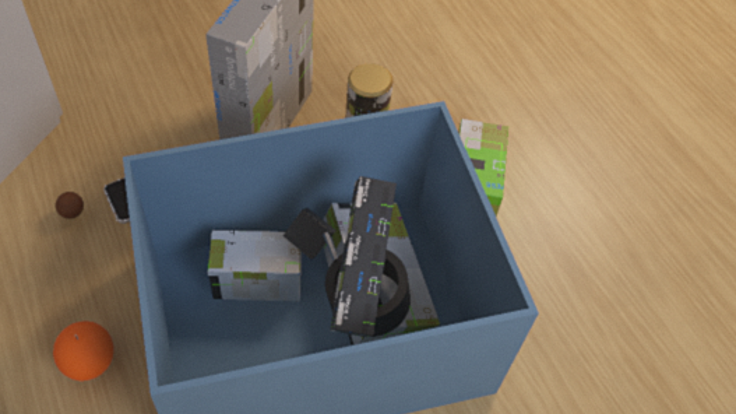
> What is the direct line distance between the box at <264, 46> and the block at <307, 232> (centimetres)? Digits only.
24.8
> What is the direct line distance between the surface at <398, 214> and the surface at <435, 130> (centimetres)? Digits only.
13.1
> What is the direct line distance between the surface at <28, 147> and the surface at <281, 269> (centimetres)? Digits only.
47.2
